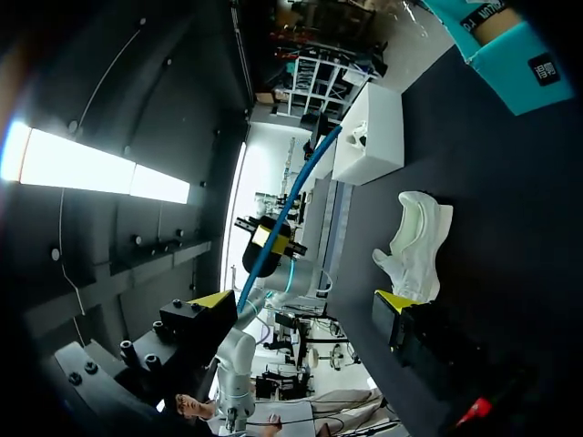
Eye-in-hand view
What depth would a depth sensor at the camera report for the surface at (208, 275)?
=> I'd estimate 471 centimetres.
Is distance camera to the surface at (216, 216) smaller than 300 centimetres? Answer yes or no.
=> No.
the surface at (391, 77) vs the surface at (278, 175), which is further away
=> That would be the surface at (278, 175).
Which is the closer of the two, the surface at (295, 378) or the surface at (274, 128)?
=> I'd say the surface at (295, 378).
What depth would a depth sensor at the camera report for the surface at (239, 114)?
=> Maybe 455 centimetres.
